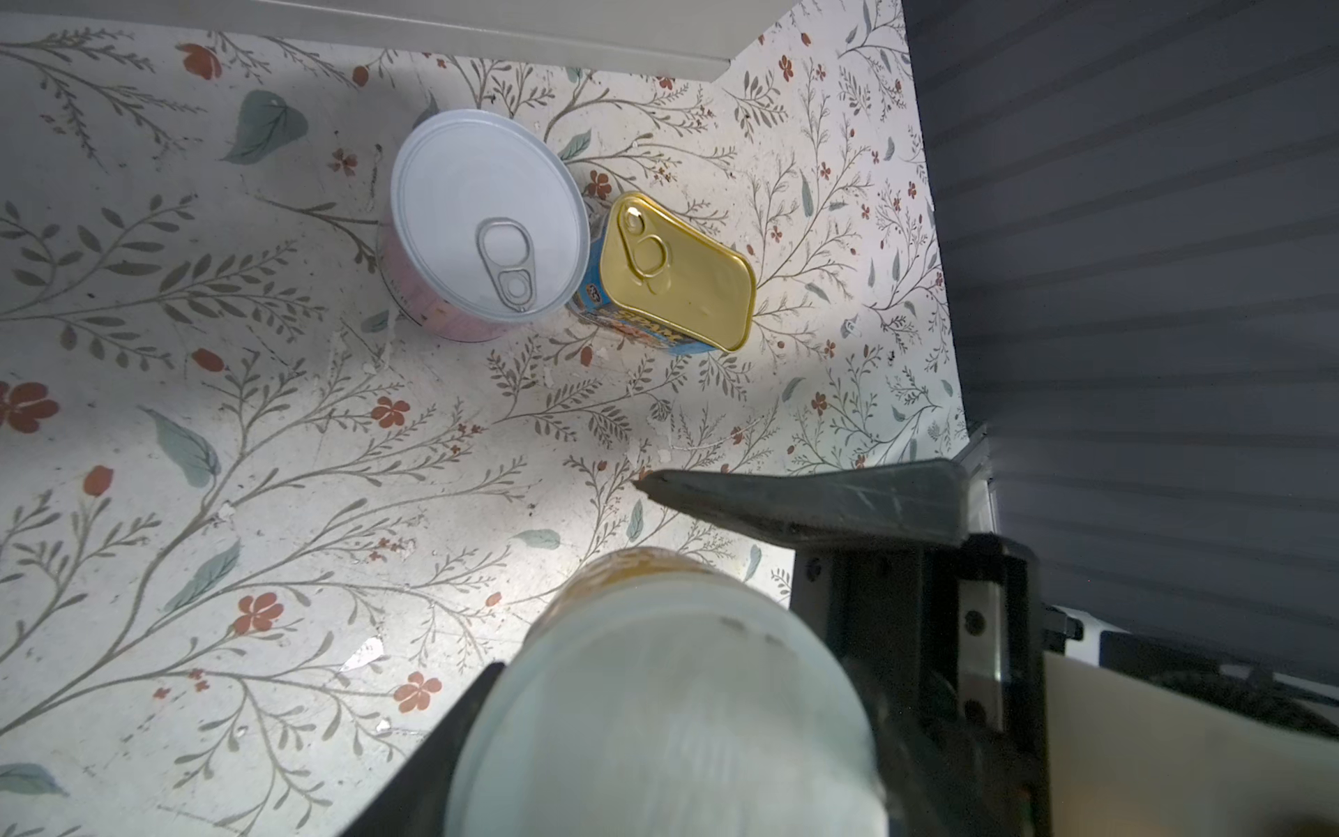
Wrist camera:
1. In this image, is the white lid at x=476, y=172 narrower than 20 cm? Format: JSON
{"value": true}
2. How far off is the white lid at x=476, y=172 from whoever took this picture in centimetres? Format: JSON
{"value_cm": 17.8}
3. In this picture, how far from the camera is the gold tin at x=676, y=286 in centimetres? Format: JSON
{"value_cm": 24.9}
